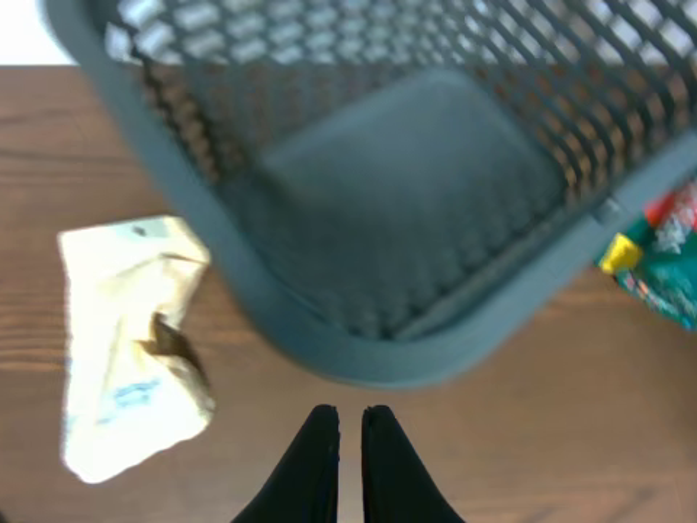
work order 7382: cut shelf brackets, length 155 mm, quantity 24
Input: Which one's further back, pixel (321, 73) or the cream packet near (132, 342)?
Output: pixel (321, 73)
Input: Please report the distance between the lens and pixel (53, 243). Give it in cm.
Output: 46.4 centimetres
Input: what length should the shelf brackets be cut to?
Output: the shelf brackets should be cut to 155 mm.
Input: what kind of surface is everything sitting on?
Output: a brown wooden surface
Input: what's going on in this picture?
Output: a gripper is pointed at a wooden surface with an empty plastic basket and a couple of crinkled packets beside it.
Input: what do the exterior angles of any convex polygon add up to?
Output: they always add up to 360 degrees.
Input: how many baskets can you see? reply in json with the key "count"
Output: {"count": 1}
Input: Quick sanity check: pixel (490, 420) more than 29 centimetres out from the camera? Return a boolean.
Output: true
